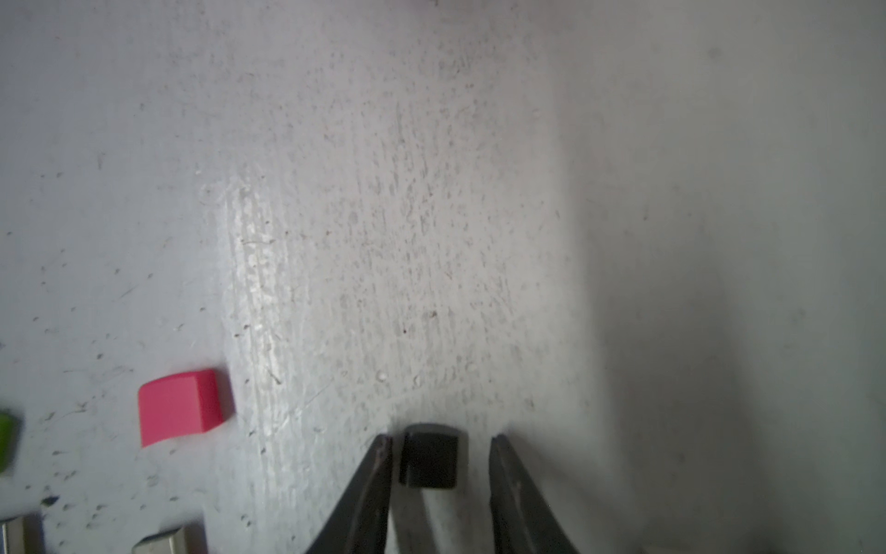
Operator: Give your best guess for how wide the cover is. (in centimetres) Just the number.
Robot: 1.7
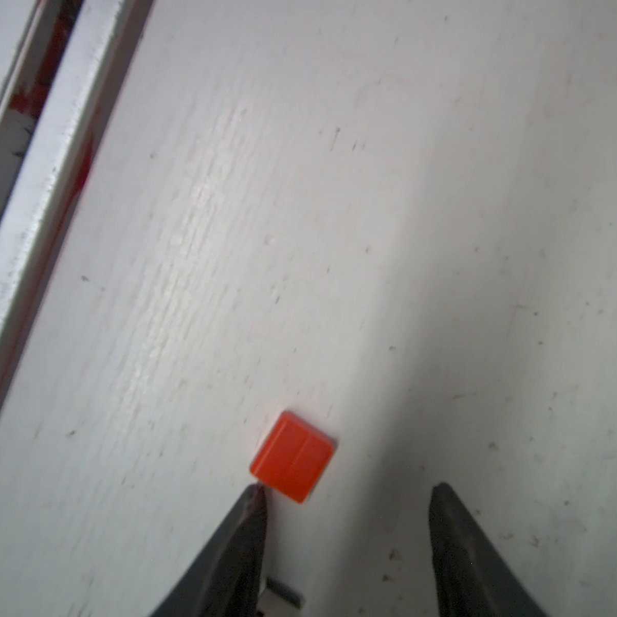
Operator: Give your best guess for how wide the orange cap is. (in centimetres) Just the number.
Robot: 1.8
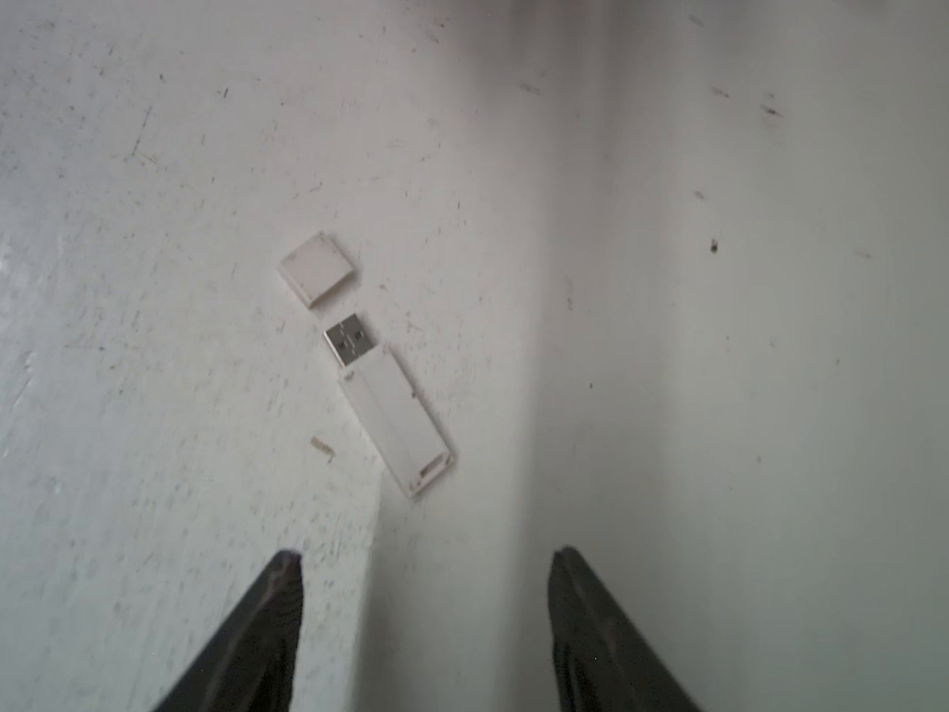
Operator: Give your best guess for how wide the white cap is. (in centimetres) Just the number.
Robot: 1.9
